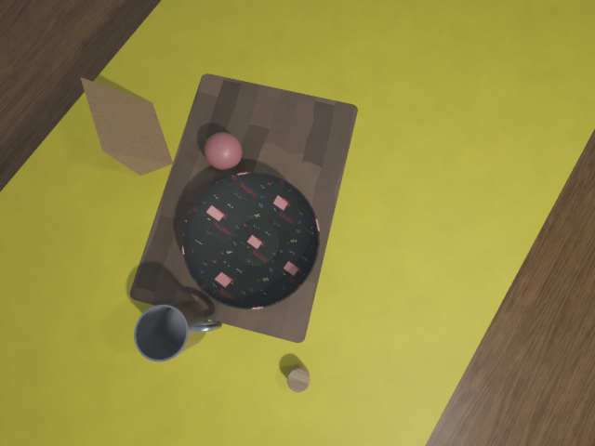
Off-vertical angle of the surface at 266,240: 90 degrees
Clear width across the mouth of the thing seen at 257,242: 22.4cm
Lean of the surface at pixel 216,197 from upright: 44 degrees
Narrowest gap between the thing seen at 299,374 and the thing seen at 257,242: 11.2cm
